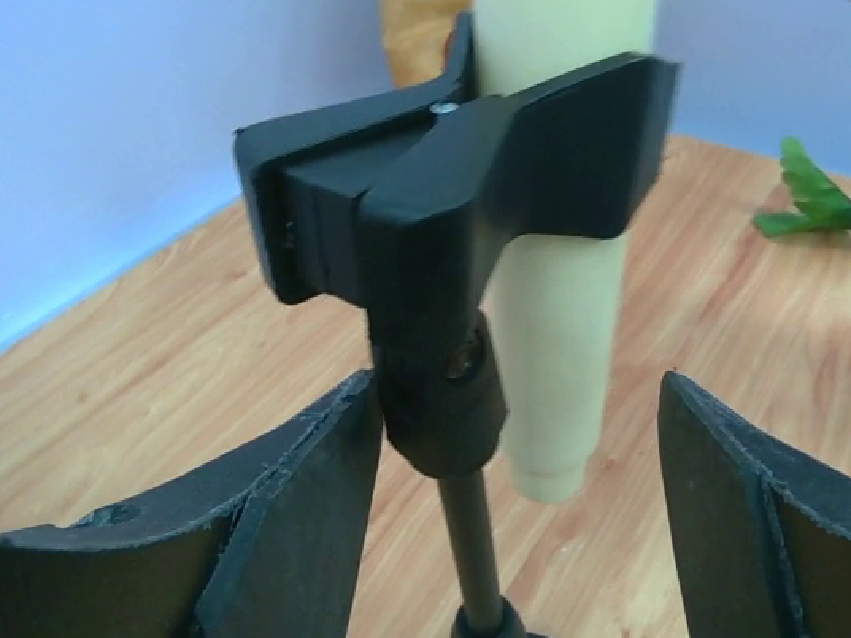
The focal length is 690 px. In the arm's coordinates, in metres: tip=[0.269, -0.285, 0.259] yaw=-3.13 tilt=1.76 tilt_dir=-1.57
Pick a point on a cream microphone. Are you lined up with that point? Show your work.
Cream microphone: at (553, 340)
Where the gripper would land if lowered vertically: (518, 386)
Offset right in the picture ≈ 0.008 m
Offset up in the picture ≈ 0.011 m
Picture right, in the arm's axes = (cos(yaw), sin(yaw)) = (cos(-3.13), sin(-3.13)) = (-1.000, -0.012)
Picture up, in the arm's axes = (-sin(yaw), cos(yaw)) = (0.012, -1.000)
Move = offset right * picture right + offset up * picture up = 0.008 * (-1.000, -0.012) + 0.011 * (0.012, -1.000) = (-0.008, -0.011) m
New position = tip + move = (0.269, -0.285) + (-0.008, -0.011) = (0.261, -0.296) m
Distance to move = sqrt((-0.008)^2 + (-0.011)^2) = 0.014 m
Lined up (within 0.02 m)? 0.014 < 0.02, so yes
